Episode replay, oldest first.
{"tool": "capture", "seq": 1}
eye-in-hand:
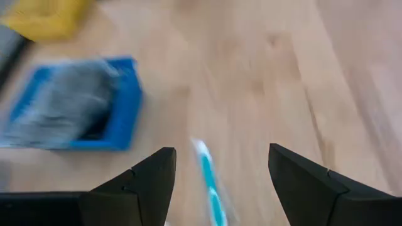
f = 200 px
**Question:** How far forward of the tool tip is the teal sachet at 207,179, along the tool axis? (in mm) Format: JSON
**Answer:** {"value_mm": 86}

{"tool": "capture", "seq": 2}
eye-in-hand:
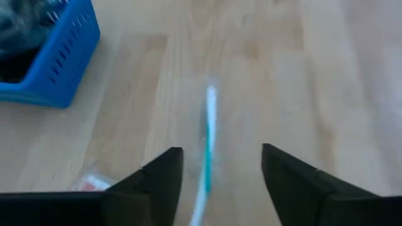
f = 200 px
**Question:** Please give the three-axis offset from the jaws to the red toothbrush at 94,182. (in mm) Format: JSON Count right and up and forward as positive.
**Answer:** {"right_mm": -94, "up_mm": -47, "forward_mm": 33}

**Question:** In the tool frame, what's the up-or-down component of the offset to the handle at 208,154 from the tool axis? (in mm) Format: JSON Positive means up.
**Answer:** {"up_mm": -29}

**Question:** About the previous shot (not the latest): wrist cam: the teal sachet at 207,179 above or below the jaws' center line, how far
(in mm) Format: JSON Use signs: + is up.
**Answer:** {"up_mm": -84}

